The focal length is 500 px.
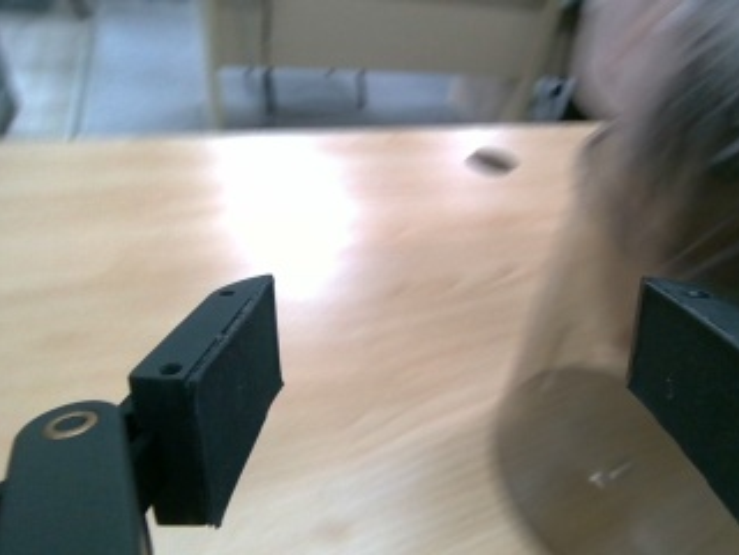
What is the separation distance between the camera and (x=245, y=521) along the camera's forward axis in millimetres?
222

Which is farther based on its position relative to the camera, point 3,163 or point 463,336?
point 3,163

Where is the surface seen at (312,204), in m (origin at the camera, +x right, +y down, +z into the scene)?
(-0.046, -0.060, 0.421)

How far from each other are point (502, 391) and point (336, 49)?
4.980 ft

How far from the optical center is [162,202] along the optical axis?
15.71 inches

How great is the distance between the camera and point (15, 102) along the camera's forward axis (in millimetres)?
1653

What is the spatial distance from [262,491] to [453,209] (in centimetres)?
28.9

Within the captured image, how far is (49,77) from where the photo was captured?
203.6 cm

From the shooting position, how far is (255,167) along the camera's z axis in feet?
1.495

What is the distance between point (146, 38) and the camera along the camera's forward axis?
251.5 cm

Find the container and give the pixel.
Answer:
(594,463)

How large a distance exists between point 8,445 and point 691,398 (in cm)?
27.4

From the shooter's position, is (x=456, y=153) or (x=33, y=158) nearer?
(x=33, y=158)

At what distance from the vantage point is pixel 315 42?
5.061ft

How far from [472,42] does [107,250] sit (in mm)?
1682

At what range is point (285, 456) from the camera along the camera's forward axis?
0.812ft

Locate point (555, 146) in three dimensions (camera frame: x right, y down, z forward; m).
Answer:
(0.221, -0.155, 0.578)

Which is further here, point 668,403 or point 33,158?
point 33,158
